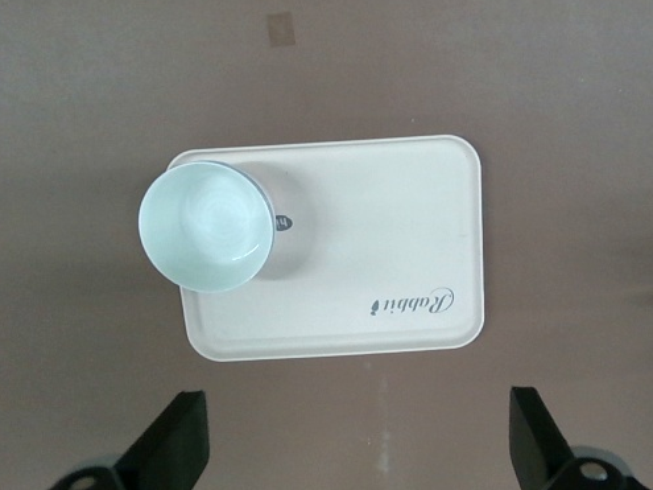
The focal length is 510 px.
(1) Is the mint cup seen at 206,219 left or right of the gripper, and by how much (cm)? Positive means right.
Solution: -17.2
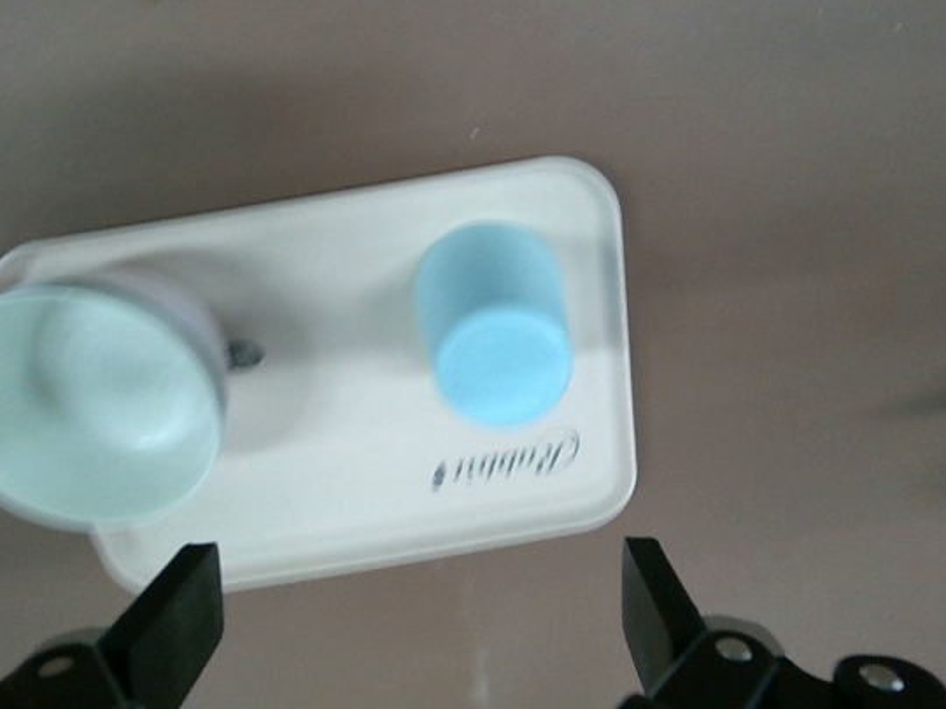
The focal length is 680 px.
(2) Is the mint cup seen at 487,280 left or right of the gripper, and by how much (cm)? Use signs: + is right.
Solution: +1.8
